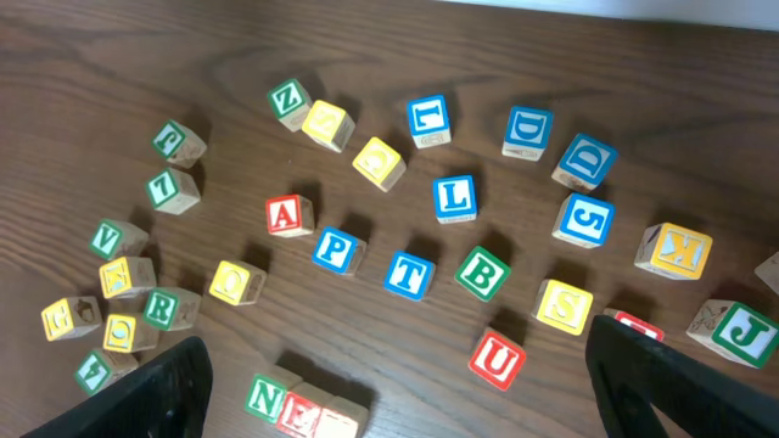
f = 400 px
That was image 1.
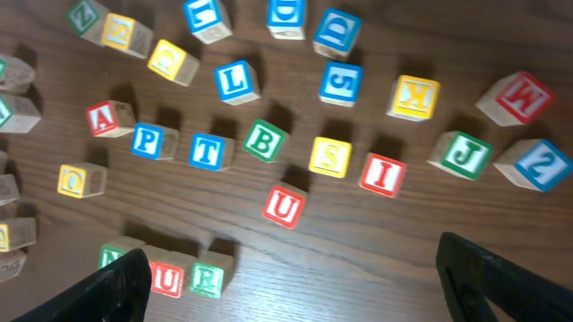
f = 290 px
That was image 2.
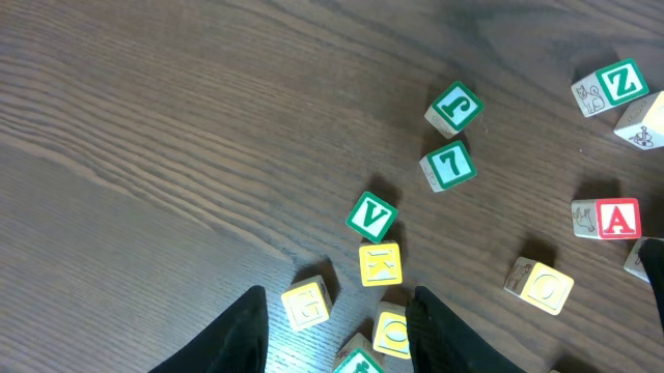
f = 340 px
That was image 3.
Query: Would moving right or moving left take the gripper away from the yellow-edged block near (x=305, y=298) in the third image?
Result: right
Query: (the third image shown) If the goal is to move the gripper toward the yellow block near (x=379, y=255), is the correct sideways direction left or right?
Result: right
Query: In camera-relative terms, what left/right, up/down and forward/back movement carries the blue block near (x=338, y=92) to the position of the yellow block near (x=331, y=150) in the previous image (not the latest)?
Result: 0.006 m left, 0.048 m down and 0.003 m forward
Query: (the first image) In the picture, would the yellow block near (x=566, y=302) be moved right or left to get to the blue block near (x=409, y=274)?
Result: left
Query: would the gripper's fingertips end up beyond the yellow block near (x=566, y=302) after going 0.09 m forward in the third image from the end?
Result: no
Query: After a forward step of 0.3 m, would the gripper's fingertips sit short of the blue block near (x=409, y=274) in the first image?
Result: no
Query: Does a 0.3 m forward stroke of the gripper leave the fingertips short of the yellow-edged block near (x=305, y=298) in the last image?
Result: no
